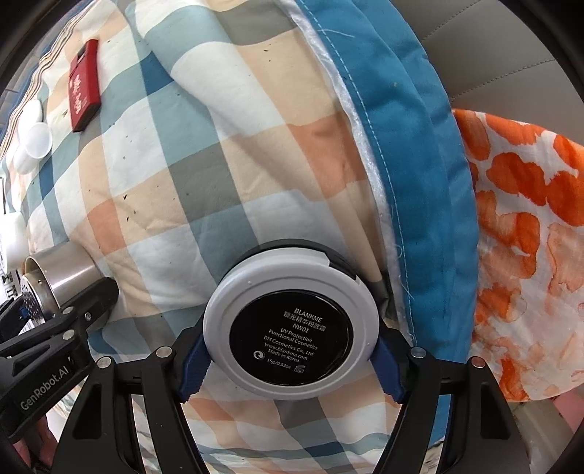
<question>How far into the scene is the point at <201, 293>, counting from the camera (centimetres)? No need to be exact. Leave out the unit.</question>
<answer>11</answer>
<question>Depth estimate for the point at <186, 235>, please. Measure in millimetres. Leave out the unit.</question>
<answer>99</answer>
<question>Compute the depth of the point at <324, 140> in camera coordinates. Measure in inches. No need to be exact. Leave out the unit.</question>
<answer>3</answer>
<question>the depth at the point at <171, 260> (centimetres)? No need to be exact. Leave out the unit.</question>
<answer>10</answer>
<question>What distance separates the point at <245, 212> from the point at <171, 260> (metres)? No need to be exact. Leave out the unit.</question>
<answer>0.05</answer>
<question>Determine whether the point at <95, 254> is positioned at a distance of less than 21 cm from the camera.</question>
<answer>yes</answer>
